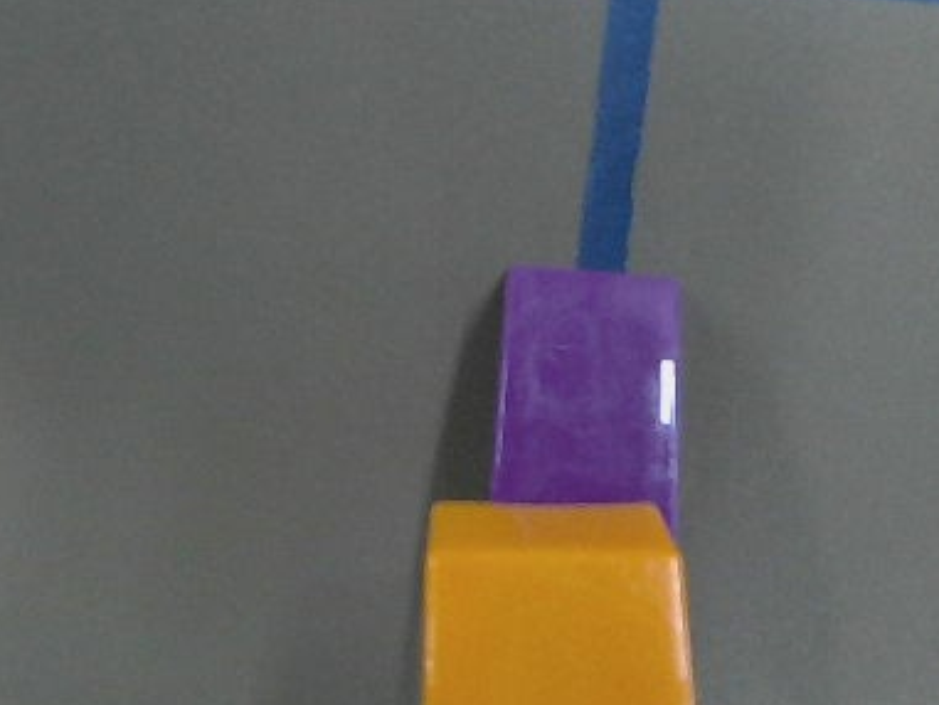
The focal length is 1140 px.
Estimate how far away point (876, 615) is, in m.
0.219
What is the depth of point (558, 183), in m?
0.226
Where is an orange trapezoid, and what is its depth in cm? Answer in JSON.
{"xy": [553, 649], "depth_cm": 14.1}
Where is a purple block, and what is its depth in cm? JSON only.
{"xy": [590, 388], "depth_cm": 19.5}
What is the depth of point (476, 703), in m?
0.139
